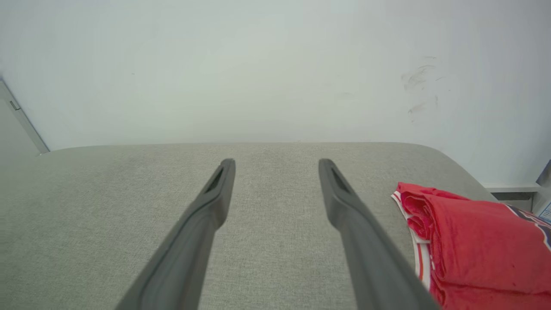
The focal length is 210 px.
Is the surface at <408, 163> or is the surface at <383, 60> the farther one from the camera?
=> the surface at <383, 60>
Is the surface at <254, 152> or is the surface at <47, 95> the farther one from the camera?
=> the surface at <47, 95>
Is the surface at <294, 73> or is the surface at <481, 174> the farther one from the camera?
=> the surface at <481, 174>
